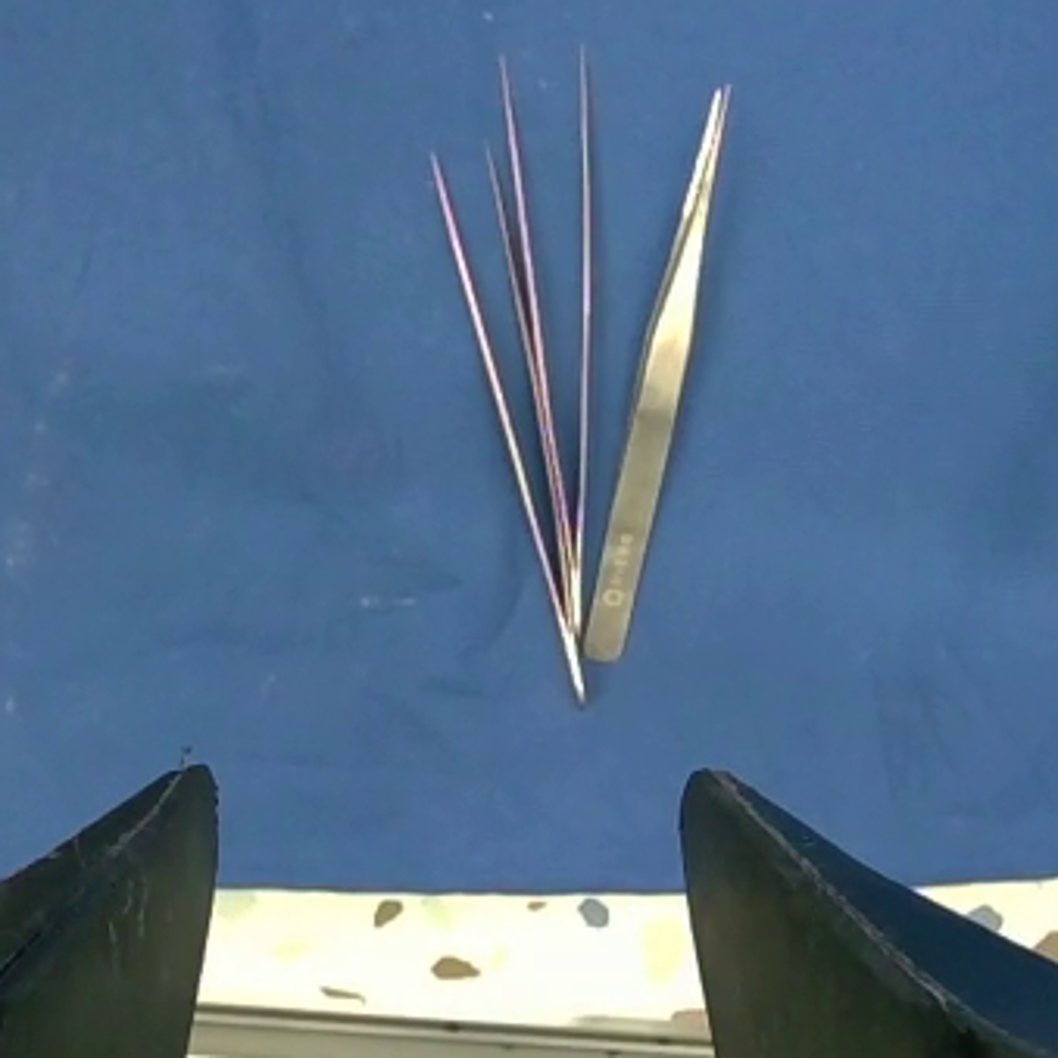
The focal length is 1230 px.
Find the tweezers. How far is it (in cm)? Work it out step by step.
Pixel: (660, 385)
Edges: (602, 659), (722, 88)
Size in the image = sqrt((722 - 602)^2 + (659 - 88)^2) = 583 px
Physical size: about 13.2 cm
Distance from the camera = focal length * physical size / size in the image = 1230 * 13.2 / 583 = 27.8 cm
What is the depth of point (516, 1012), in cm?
34.2
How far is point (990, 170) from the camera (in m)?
0.27
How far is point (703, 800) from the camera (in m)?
0.14
